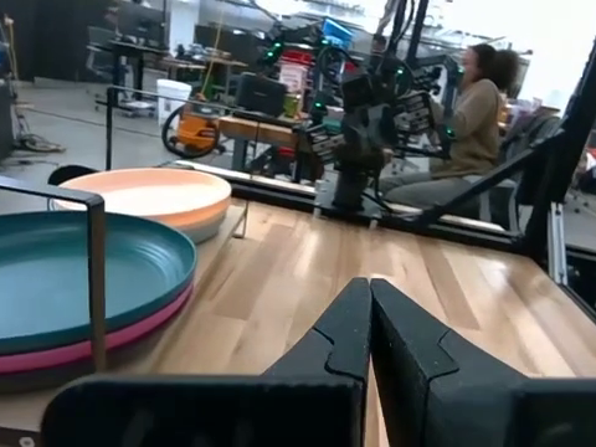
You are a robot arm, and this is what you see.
deeper of the surface at x=241, y=242 and the magenta plate at x=75, y=352 = the surface at x=241, y=242
camera range to the surface at x=9, y=113 = 3606 mm
the surface at x=302, y=298 camera distance = 478 mm
the surface at x=30, y=370 distance from viewpoint = 233 mm
the surface at x=36, y=152 camera range = 3808 mm
measured depth of the surface at x=373, y=426 = 309 mm
depth at the surface at x=559, y=342 = 466 mm
